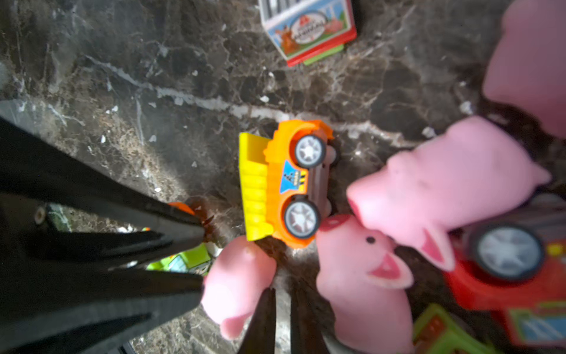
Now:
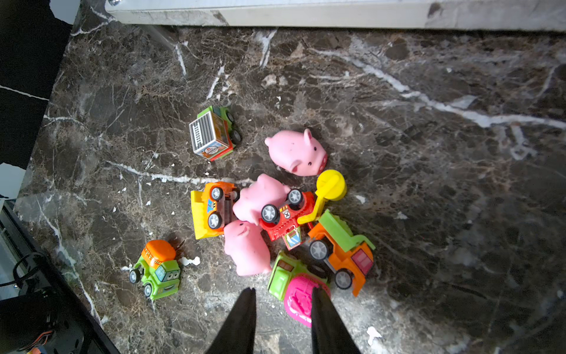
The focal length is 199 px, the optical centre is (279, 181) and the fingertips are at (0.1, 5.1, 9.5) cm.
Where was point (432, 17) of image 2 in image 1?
out of view
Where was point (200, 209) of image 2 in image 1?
[258, 179]
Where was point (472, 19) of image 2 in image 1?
out of view
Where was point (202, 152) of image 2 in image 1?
[283, 32]
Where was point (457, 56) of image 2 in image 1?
out of view
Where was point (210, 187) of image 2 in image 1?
[292, 132]
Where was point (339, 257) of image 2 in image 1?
out of view
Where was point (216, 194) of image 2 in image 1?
[309, 153]
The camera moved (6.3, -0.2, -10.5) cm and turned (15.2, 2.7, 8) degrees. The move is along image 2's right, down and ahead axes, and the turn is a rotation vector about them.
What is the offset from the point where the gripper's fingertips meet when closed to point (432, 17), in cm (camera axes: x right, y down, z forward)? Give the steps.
Match in image 1: out of view, so can't triangulate
Estimated depth ≈ 9.7 cm
Right of the camera ≈ 7.5 cm
Down from the camera ≈ -7.5 cm
From the fingertips = (right, down, depth) - fingertips = (7.5, -7.5, 9.7) - (0.1, 5.1, 9.5) = (7.4, -12.6, 0.2) cm
Is that point where the fingertips would close? no
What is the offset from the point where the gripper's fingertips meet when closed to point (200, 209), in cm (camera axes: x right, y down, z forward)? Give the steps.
Match in image 1: (258, 179)
Lens distortion: small
Without the rotation = (258, 179) rotated by (-15.2, -2.7, -8) degrees = (251, 237)
Shift in x = 251 - 200 = 51 px
Pixels from centre = 251 - 279 = -28 px
Depth = (focal length × move right - pixels from centre × move ahead) / shift = (199 × 6.3 - (-28) × (-10.5)) / 51 = (1253.7 - 294) / 51 = 959.7 / 51 = 18.8 cm
Right of the camera ≈ -7.5 cm
Down from the camera ≈ 2.5 cm
From the fingertips = (right, down, depth) - fingertips = (-7.5, 2.5, 18.8) - (0.1, 5.1, 9.5) = (-7.6, -2.6, 9.3) cm
Is that point where the fingertips would close? no
